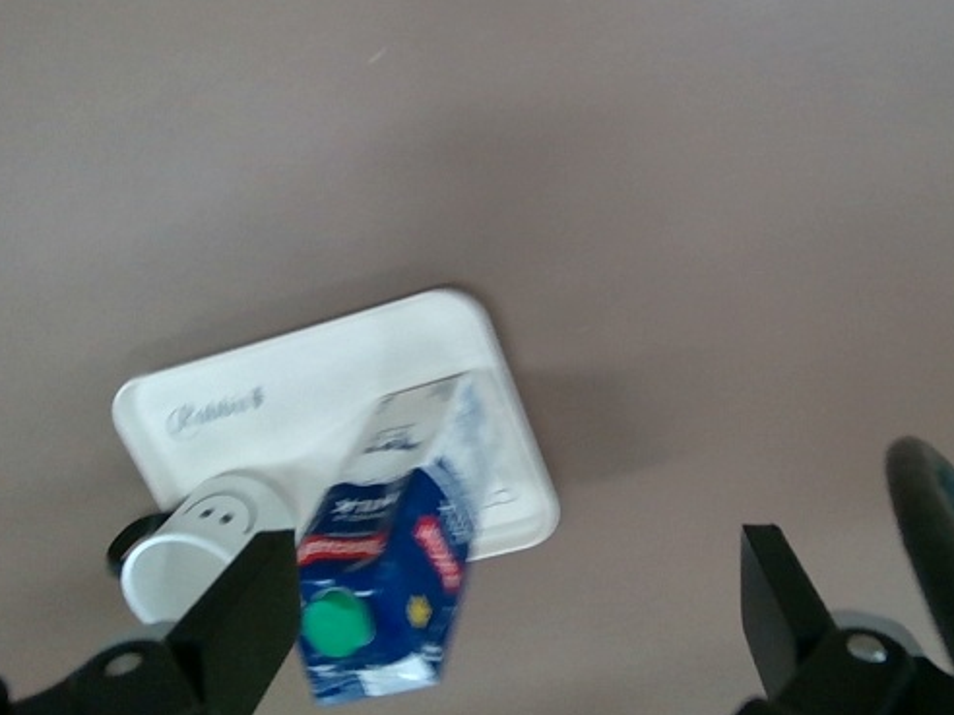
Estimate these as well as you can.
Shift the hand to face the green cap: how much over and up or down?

left: 10.2cm / down: 14.4cm

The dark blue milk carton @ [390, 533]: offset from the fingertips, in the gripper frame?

left: 8.2cm / down: 11.1cm / forward: 22.5cm

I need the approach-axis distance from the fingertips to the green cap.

19.4cm

